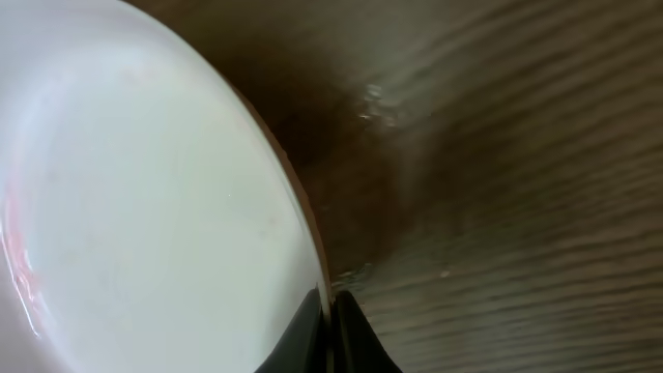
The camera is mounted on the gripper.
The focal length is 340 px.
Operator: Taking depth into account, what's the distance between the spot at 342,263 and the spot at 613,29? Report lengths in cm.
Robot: 18.2 centimeters or so.
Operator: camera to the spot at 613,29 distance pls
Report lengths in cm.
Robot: Estimated at 15.3 centimeters.
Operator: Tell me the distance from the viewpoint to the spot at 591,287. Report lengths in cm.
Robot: Depth: 17.9 centimeters.
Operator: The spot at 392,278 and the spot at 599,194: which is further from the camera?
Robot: That would be the spot at 392,278.
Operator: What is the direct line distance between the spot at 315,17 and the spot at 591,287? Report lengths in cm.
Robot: approx 20.9 centimeters
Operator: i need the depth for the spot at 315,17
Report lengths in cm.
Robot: The camera is 18.3 centimeters from the spot at 315,17.
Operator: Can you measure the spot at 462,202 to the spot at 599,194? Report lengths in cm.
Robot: The distance is about 6.5 centimeters.
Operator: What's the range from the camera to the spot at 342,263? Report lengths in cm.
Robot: It's roughly 21.3 centimeters from the lens.
